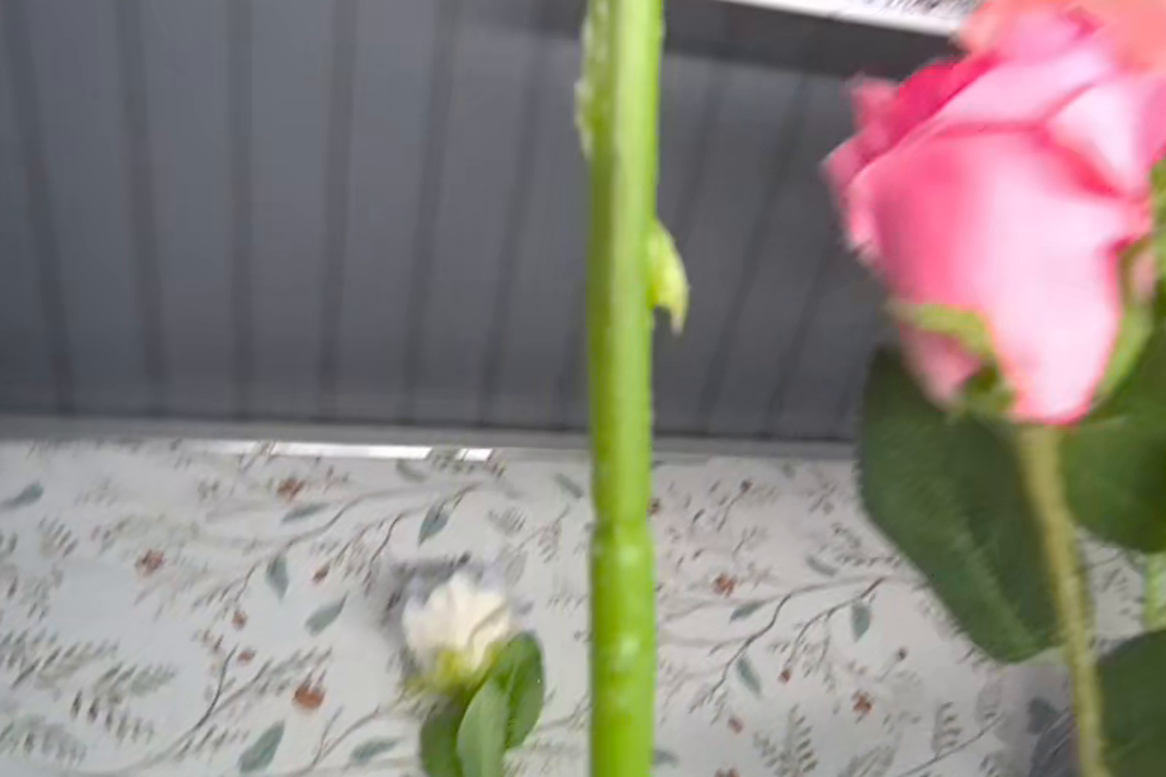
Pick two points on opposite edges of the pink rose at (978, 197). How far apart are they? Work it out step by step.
Real size ≈ 4.6 cm
Opposite edges: (834, 152), (1127, 245)
Size in pixels = sqrt((1127 - 834)^2 + (245 - 152)^2) = 307 px
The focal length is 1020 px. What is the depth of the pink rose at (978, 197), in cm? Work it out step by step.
Distance = focal length * real size / size in pixels = 1020 * 4.6 / 307 = 15.3 cm
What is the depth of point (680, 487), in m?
0.720
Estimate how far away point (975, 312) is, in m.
0.156
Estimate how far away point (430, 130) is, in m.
0.619
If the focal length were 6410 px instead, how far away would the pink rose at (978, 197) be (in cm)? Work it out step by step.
Distance = focal length * real size / size in pixels = 6410 * 4.6 / 307 = 96.0 cm
